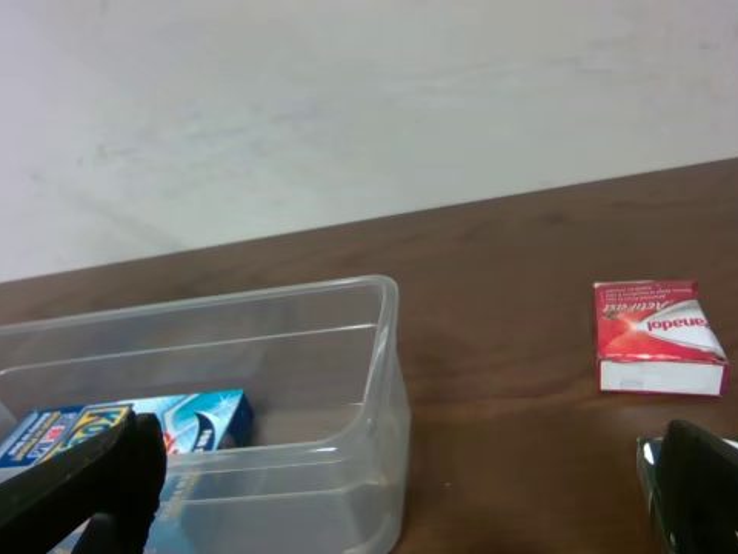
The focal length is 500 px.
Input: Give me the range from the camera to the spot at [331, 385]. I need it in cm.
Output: 33.9 centimetres.
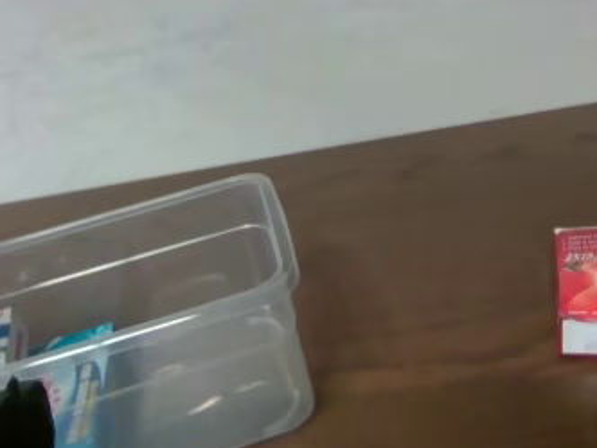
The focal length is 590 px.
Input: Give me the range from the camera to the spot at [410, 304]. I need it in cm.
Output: 37.8 centimetres.
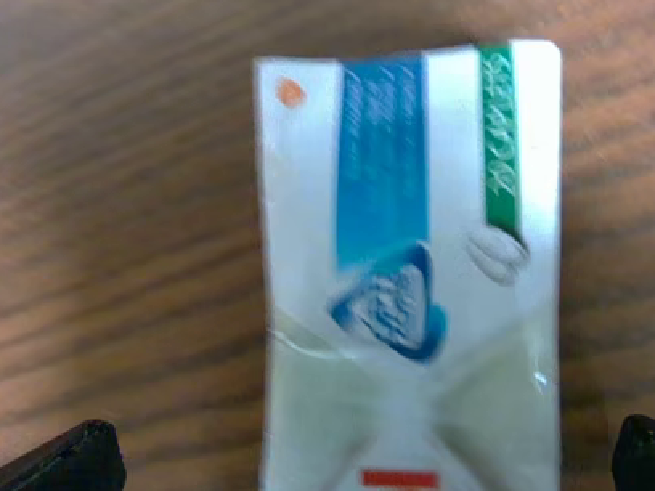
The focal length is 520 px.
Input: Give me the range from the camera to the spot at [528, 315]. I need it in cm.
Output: 8.0 centimetres.
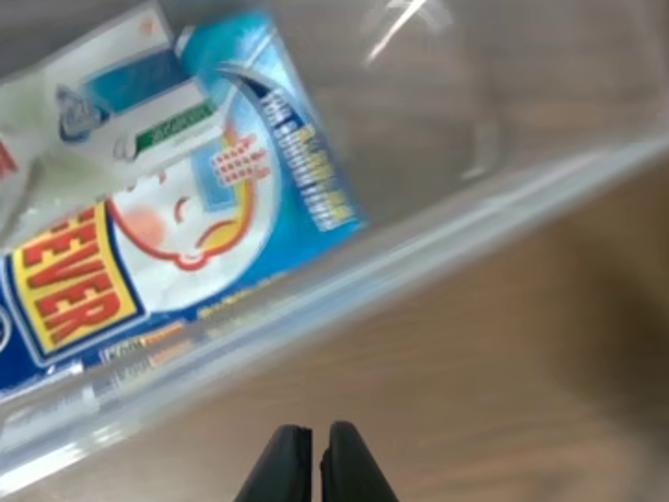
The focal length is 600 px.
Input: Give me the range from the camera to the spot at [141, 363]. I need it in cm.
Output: 23.5 centimetres.
